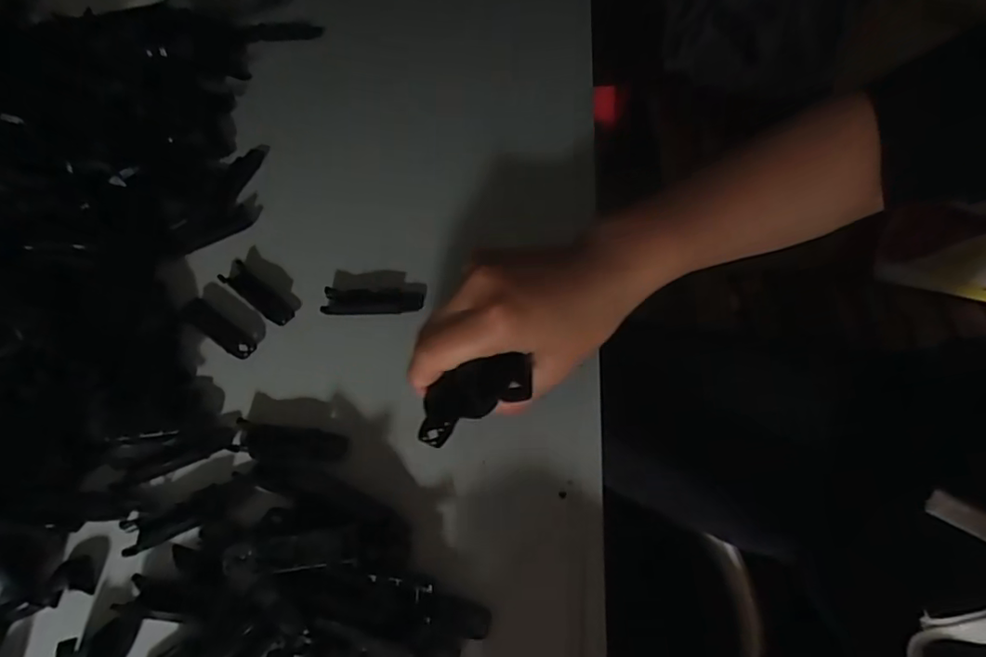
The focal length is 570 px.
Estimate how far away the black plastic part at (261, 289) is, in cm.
37.9
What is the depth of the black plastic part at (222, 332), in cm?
37.0
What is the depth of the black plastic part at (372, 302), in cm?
37.2
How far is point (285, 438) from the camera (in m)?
0.314
